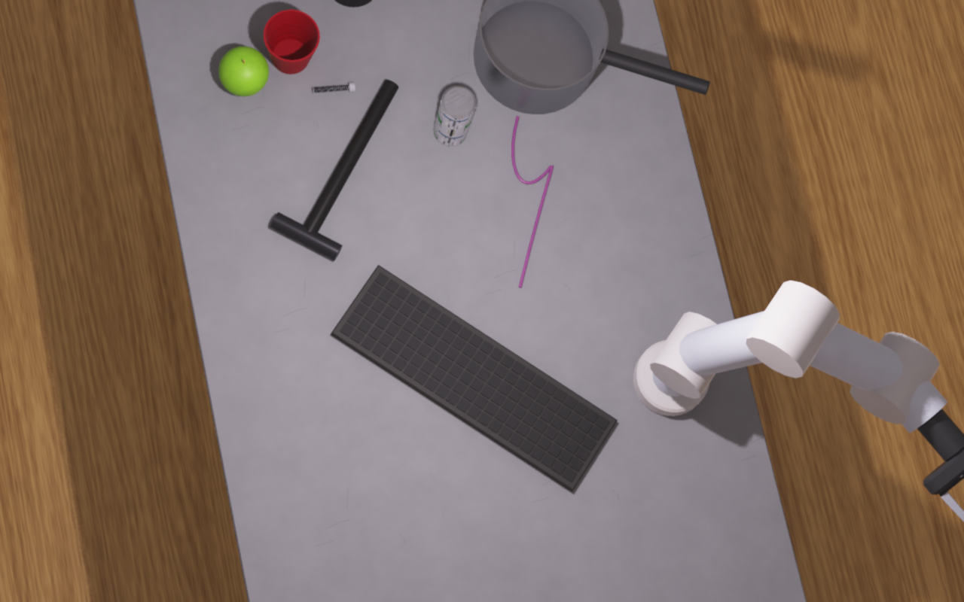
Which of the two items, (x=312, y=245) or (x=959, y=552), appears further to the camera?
(x=959, y=552)

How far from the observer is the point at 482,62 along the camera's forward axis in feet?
10.504

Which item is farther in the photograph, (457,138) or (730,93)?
(730,93)

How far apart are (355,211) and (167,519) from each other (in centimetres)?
86.2

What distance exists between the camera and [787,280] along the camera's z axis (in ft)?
13.127

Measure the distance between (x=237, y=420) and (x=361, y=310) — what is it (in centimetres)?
24.8

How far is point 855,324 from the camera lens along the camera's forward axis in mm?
3994

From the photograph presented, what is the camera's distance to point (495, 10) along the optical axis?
3280mm

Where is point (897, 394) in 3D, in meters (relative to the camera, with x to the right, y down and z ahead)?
(0.558, 0.126, 2.780)

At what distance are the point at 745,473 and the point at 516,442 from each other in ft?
1.170

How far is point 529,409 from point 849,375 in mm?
563

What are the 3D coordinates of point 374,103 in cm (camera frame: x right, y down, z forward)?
(-16.6, -30.6, 321.0)

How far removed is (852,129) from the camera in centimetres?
409.8

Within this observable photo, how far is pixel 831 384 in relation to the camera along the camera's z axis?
395.7 centimetres

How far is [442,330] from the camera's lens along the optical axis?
3135 millimetres

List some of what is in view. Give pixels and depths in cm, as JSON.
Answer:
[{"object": "keyboard", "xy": [474, 378], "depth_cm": 312.5}, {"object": "cup", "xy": [291, 40], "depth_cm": 324.1}]

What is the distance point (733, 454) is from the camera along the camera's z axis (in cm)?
315.4
